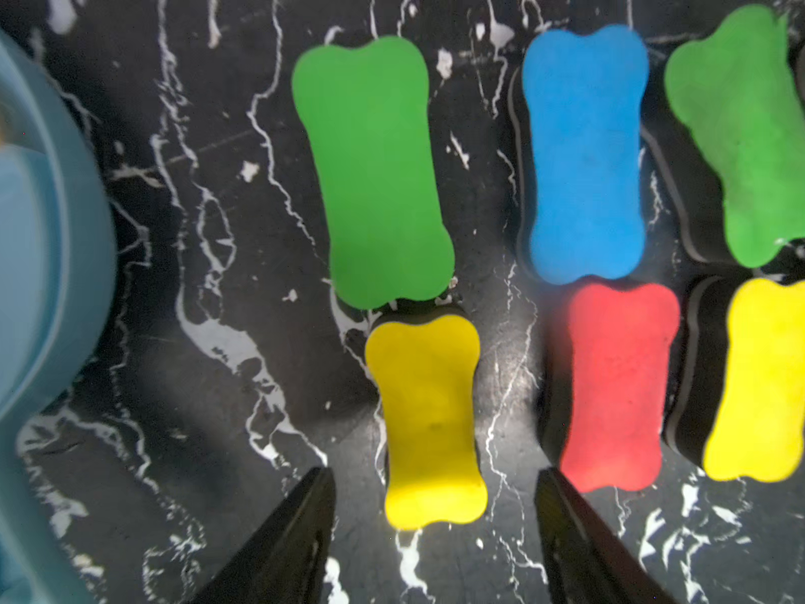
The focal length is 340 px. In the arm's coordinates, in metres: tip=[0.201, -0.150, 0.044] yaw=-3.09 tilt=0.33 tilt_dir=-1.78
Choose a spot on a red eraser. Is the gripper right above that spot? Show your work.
Red eraser: at (624, 325)
Spot straight below the gripper: (433, 445)
Error right in the picture ≈ 0.064 m
Error up in the picture ≈ 0.038 m
Picture right, in the arm's axes = (cos(yaw), sin(yaw)) = (cos(-3.09), sin(-3.09)) = (-0.999, -0.052)
Picture up, in the arm's axes = (-sin(yaw), cos(yaw)) = (0.052, -0.999)
Move = error right · picture right + error up · picture up = 0.064 · (-0.999, -0.052) + 0.038 · (0.052, -0.999) = (-0.062, -0.041) m
New position = tip + move = (0.201, -0.150) + (-0.062, -0.041) = (0.139, -0.191) m
Distance to move = √((-0.062)² + (-0.041)²) = 0.074 m
Lined up (within 0.02 m)? 0.074 ≥ 0.02, so no
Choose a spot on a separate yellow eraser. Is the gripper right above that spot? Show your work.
Separate yellow eraser: at (422, 357)
Spot straight below the gripper: (433, 445)
Error right in the picture ≈ -0.003 m
Error up in the picture ≈ 0.029 m
Picture right, in the arm's axes = (cos(yaw), sin(yaw)) = (cos(-3.09), sin(-3.09)) = (-0.999, -0.052)
Picture up, in the arm's axes = (-sin(yaw), cos(yaw)) = (0.052, -0.999)
Move = error right · picture right + error up · picture up = -0.003 · (-0.999, -0.052) + 0.029 · (0.052, -0.999) = (0.005, -0.029) m
New position = tip + move = (0.201, -0.150) + (0.005, -0.029) = (0.206, -0.179) m
Distance to move = √(0.005² + (-0.029)²) = 0.029 m
Lined up (within 0.02 m)? 0.029 ≥ 0.02, so no
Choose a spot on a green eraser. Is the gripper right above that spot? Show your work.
Green eraser: at (358, 89)
Spot straight below the gripper: (433, 445)
Error right in the picture ≈ -0.021 m
Error up in the picture ≈ 0.105 m
Picture right, in the arm's axes = (cos(yaw), sin(yaw)) = (cos(-3.09), sin(-3.09)) = (-0.999, -0.052)
Picture up, in the arm's axes = (-sin(yaw), cos(yaw)) = (0.052, -0.999)
Move = error right · picture right + error up · picture up = -0.021 · (-0.999, -0.052) + 0.105 · (0.052, -0.999) = (0.026, -0.104) m
New position = tip + move = (0.201, -0.150) + (0.026, -0.104) = (0.227, -0.254) m
Distance to move = √(0.026² + (-0.104)²) = 0.107 m
Lined up (within 0.02 m)? 0.107 ≥ 0.02, so no
